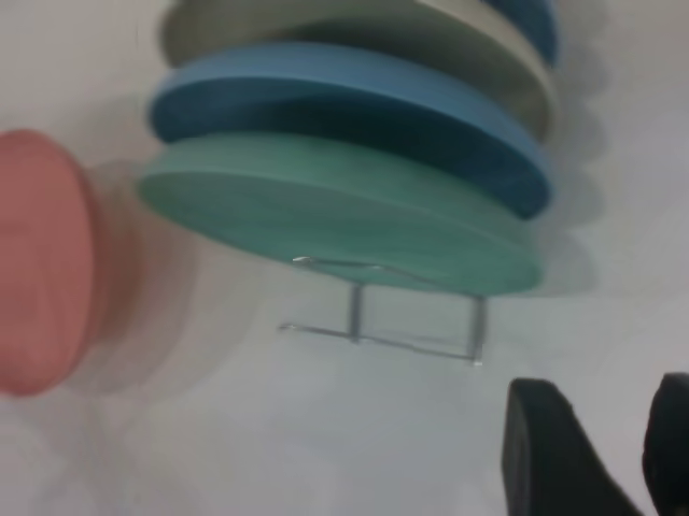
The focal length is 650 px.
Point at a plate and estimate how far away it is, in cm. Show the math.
Location: (285, 198)
Edges: (157, 159), (539, 264)
Apparent span = sqrt((539 - 157)**2 + (264 - 159)**2) = 396 px
Physical span ~ 16.8 cm
Depth = focal length * physical span / apparent span = 650 * 16.8 / 396 = 27.6 cm
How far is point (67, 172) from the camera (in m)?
0.436
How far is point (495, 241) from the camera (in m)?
0.260
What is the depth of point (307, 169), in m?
0.239
